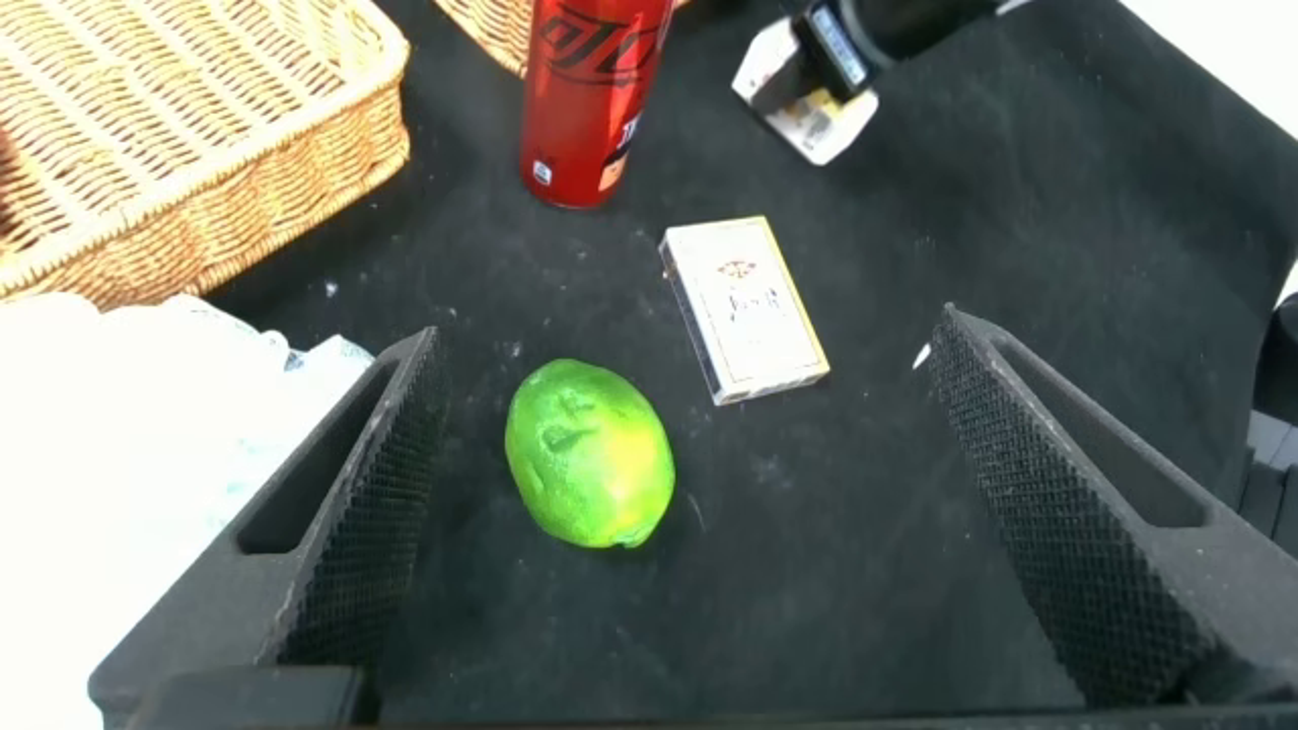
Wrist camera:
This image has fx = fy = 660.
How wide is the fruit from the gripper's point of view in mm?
67 millimeters
